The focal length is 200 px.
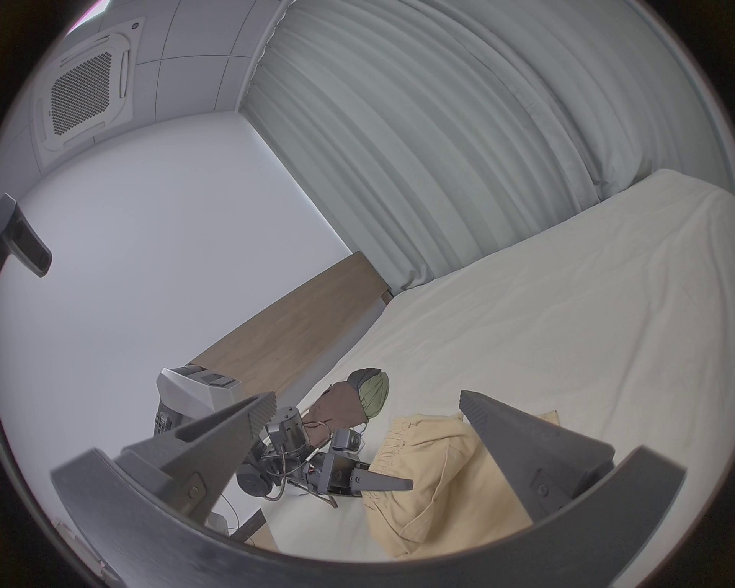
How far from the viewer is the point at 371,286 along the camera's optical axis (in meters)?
1.517

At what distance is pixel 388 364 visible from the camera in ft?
2.430

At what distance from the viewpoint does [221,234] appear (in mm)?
1043

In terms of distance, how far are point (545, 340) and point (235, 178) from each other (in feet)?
6.197

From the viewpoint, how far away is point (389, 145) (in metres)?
1.017

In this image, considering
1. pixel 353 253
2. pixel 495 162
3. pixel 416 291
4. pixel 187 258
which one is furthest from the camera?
pixel 353 253

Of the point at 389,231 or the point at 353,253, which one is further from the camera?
the point at 353,253

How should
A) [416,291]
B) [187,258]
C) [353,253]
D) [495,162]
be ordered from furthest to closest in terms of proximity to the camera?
[353,253]
[416,291]
[187,258]
[495,162]

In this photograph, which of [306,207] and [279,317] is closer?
[279,317]

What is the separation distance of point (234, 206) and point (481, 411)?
1.576 metres

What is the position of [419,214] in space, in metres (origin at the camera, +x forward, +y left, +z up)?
(1.201, -0.339, 0.510)

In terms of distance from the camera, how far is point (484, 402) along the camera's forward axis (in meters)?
0.065

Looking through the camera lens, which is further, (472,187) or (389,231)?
(389,231)

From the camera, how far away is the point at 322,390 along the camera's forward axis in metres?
0.856

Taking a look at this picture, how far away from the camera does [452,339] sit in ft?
2.020

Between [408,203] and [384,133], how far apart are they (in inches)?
18.36

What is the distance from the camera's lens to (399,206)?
4.027 feet

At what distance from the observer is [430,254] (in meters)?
1.296

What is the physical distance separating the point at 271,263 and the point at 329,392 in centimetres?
88.3

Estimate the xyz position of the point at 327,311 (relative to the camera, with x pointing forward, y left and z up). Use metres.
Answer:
(1.237, 0.245, -0.107)

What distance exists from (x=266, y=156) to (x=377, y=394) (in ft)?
6.439

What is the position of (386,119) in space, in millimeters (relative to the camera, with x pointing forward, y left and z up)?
(940, -121, 1038)

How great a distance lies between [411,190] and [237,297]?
1195 millimetres
